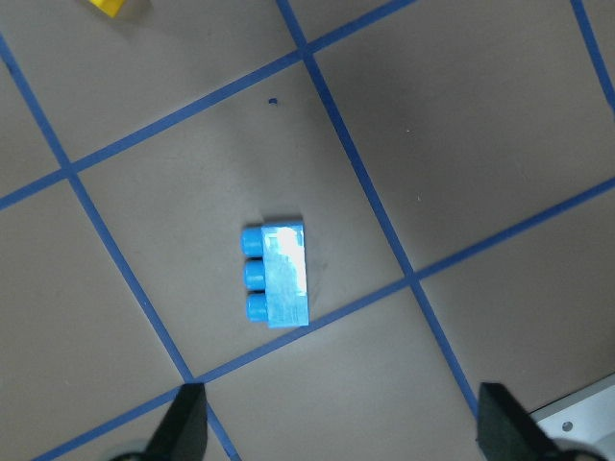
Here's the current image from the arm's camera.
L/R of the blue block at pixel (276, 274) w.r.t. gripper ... Left.
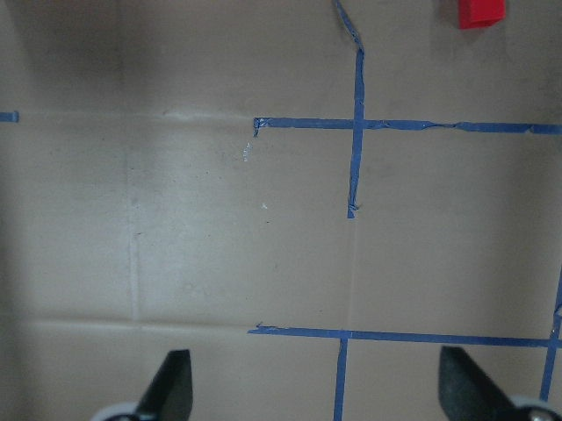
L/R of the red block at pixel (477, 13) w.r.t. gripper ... Right.
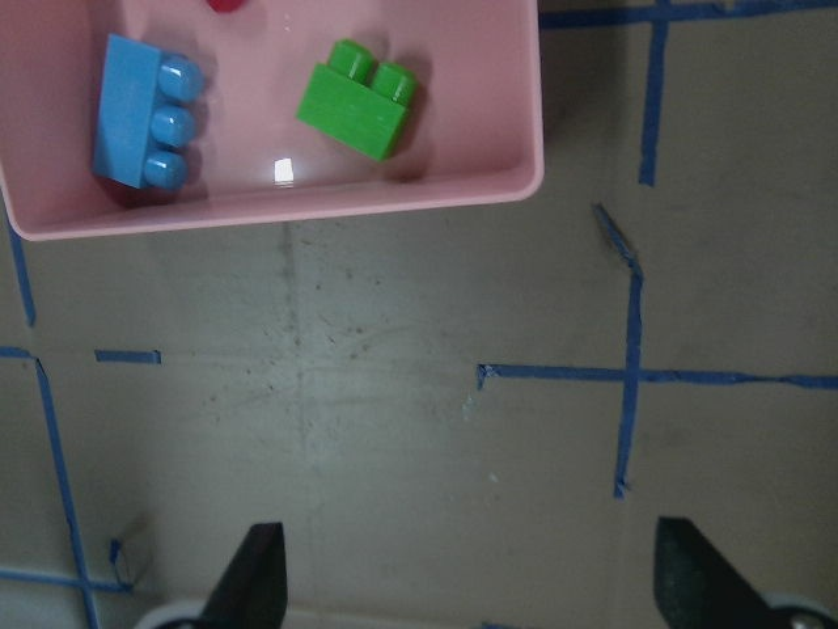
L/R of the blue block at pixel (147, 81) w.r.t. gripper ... Left.
